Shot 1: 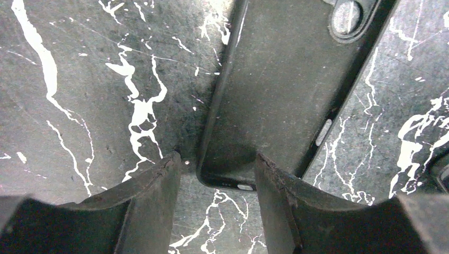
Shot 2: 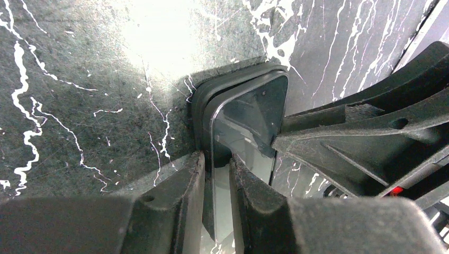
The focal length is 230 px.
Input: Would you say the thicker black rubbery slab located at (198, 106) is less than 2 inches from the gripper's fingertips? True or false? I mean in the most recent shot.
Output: true
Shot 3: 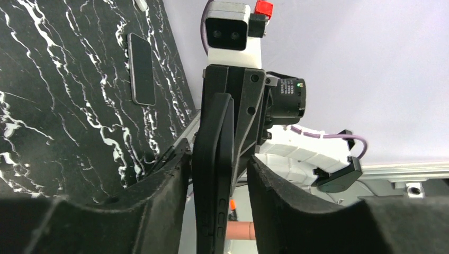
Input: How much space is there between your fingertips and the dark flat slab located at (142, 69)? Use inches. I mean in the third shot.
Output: 16.2 inches
